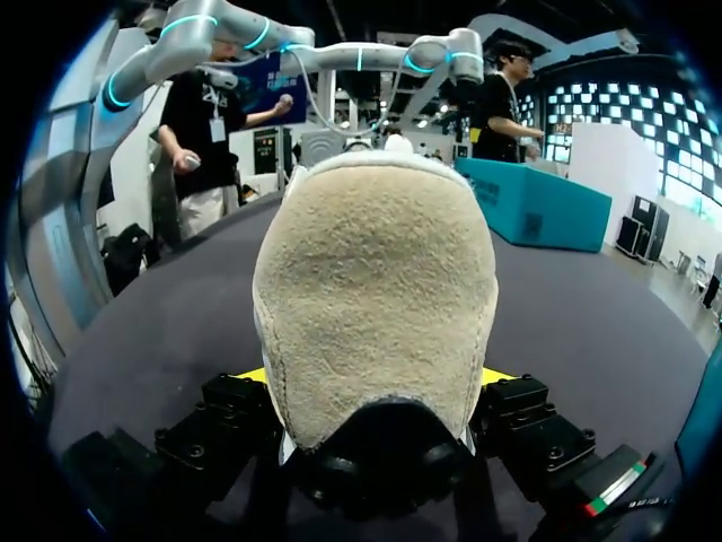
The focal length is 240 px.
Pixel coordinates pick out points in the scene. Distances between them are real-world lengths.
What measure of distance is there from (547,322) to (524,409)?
0.566 ft

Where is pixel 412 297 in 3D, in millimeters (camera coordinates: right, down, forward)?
(9, 5, 57)

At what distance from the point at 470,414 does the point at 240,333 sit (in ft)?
0.583

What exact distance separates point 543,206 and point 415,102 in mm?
6864

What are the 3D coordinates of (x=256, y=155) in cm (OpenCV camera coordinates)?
(-241.6, -246.2, 389.3)

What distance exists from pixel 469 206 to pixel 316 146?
334.9cm

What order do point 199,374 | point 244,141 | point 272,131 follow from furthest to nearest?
point 272,131, point 244,141, point 199,374

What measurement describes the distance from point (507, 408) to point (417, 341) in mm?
43

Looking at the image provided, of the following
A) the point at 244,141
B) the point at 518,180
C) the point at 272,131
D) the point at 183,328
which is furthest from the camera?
the point at 272,131

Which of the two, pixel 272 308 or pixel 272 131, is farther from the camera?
pixel 272 131

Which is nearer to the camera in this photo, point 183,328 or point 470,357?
point 470,357

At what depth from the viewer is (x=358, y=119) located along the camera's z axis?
17.999 ft

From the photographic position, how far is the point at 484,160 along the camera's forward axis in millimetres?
440

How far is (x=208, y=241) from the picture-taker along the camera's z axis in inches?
14.48

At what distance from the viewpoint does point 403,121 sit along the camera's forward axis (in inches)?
217.60

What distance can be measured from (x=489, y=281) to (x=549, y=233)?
16.59 inches

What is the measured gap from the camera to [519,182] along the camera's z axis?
32.7 centimetres

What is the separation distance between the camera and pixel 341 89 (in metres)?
5.080

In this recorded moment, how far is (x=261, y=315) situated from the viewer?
0.200 feet

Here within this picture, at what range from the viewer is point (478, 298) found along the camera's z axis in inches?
2.46

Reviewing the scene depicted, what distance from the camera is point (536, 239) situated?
36.3 cm

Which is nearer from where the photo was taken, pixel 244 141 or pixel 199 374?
pixel 199 374

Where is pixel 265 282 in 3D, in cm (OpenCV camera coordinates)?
(-3.1, 0.1, 6.1)
